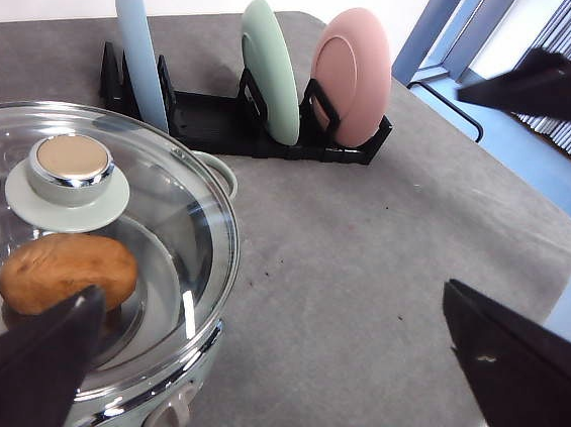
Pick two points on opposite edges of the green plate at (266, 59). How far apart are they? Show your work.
Physical size ≈ 19.2 cm
Edges: (248, 5), (294, 143)
Size in the image = sqrt((294 - 248)^2 + (143 - 5)^2) = 145 px
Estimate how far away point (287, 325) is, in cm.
47.3
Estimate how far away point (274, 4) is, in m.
1.082
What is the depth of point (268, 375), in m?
0.428
